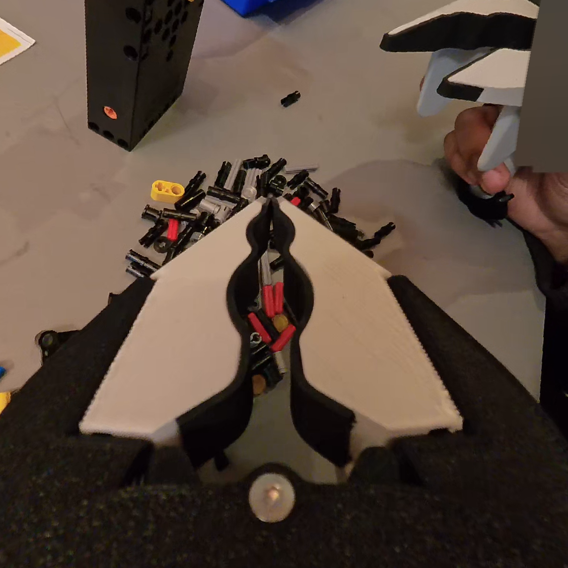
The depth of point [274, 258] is 208 millimetres.
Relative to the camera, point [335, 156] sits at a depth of 254 millimetres.
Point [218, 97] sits 234 millimetres from the camera.
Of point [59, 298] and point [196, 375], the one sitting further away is point [59, 298].
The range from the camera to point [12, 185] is 171 millimetres.
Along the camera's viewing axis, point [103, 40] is 146 millimetres out.
